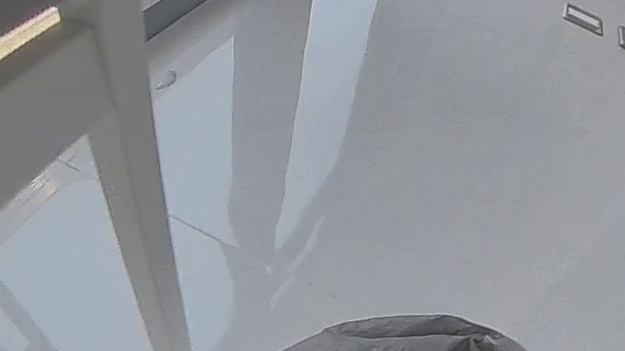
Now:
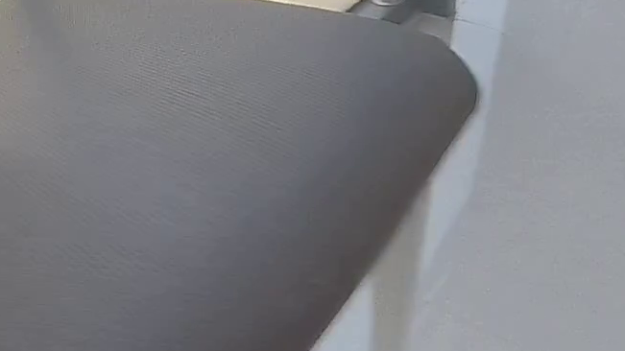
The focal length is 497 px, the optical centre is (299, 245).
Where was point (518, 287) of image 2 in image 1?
[348, 238]
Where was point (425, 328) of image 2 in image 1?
[241, 280]
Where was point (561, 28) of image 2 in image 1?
out of view
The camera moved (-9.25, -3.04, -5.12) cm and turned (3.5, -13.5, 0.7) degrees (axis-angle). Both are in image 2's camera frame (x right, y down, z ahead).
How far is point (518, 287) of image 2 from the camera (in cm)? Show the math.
In image 1: (348, 238)
Lens distortion: too large to triangulate
Depth ≈ 64.7 cm
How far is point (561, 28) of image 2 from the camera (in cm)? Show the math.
In image 1: out of view, so can't triangulate
Depth ≈ 111.1 cm
